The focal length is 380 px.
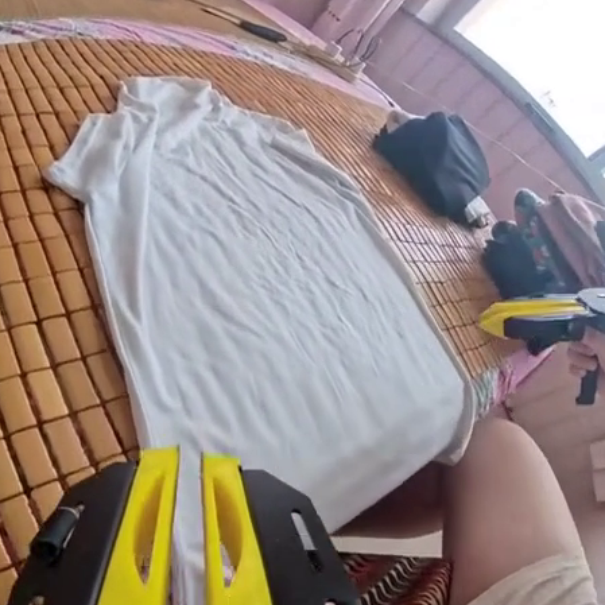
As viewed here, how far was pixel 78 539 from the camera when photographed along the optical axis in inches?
2.39

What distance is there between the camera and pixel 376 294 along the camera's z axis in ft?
1.743

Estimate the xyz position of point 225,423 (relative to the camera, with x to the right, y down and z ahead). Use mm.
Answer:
(-61, 96, 292)

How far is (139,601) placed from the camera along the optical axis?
2.01 inches

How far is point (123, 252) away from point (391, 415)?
325 millimetres

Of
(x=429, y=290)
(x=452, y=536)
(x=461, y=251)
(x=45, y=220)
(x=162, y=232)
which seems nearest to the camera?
(x=45, y=220)

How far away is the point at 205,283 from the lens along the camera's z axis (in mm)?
369

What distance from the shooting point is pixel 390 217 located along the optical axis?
0.726 meters

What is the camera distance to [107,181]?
0.378 m

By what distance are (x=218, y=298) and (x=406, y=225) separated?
0.494 meters

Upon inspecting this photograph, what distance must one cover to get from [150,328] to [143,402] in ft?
0.228

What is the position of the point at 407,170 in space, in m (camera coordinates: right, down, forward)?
(0.253, -0.319, 0.915)

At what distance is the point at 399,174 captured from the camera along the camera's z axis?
36.39 inches

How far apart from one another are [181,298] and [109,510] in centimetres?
28.2

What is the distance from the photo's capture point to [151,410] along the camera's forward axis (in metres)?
0.261

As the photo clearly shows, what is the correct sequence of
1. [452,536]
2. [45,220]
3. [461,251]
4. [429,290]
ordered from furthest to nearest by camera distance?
[461,251] → [429,290] → [452,536] → [45,220]

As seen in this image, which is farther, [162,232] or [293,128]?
[293,128]

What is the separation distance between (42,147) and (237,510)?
1.531 feet

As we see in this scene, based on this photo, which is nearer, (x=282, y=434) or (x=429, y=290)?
(x=282, y=434)

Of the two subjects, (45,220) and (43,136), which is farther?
(43,136)

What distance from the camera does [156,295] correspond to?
32.8 centimetres

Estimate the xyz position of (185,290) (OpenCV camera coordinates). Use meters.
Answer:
(-0.107, -0.014, 0.350)

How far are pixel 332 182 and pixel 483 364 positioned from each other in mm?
386
